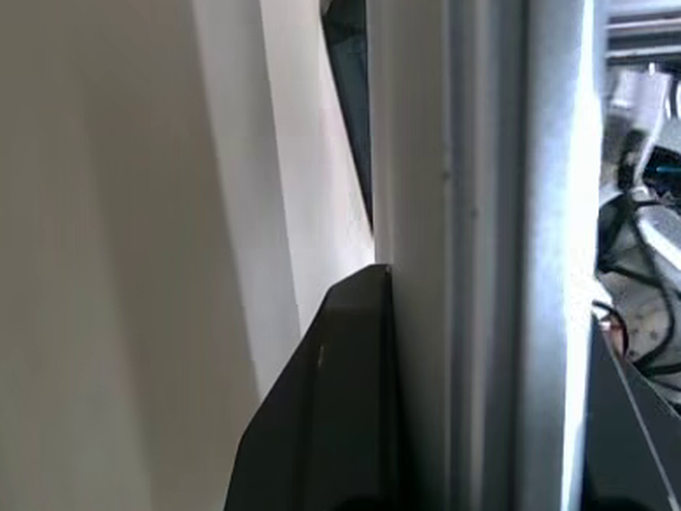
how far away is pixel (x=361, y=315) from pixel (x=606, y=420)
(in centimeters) 2.7 centimeters
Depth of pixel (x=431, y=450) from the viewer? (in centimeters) 6.2 centimeters
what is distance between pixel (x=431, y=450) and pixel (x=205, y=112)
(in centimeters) 14.6 centimeters
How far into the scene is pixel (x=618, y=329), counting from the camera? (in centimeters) 41.6 centimeters
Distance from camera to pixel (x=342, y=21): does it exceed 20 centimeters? Yes
